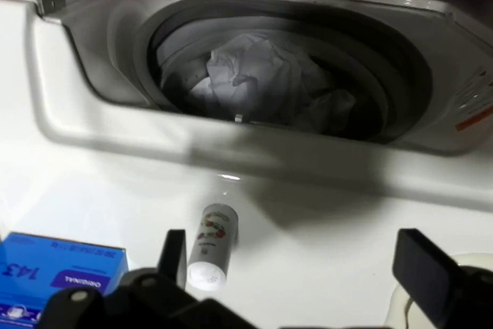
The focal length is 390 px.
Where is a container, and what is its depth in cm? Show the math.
Pixel: (212, 241)
Edges: (195, 241), (231, 252)
Size in pixels = sqrt((231 - 195)**2 + (252 - 241)**2) = 38 px
Actual size ~ 3.8 cm
Distance from the camera = focal length * actual size / size in pixels = 390 * 3.8 / 38 = 39.0 cm
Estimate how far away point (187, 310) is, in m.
0.095
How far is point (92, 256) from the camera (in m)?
0.480
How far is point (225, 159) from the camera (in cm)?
42.7
